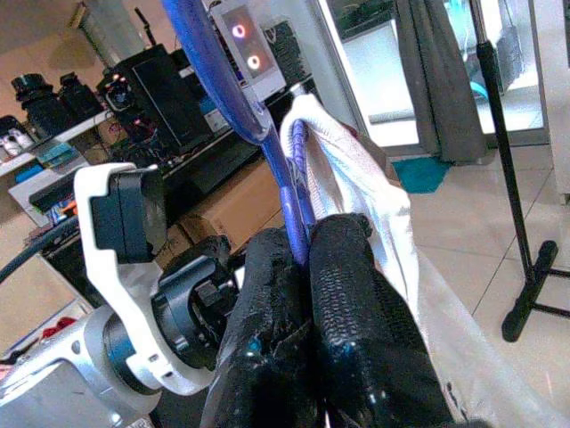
Question: Give me the range from the camera to point <294, 316>.
[a] 0.006 meters [b] 0.029 meters [c] 0.014 meters [d] 0.064 meters
Answer: [d]

Question: Let me check the distance from point <340, 311> to point <321, 366>. I need it in m.
Answer: 0.010 meters

Question: How much distance lies between point <316, 325> and point <168, 280>, point to point?
[a] 0.123 meters [b] 0.231 meters
Answer: [a]

Question: Of point <321, 366> and point <528, 336>, which sits deeper in the scene?
[a] point <528, 336> [b] point <321, 366>
Answer: [a]

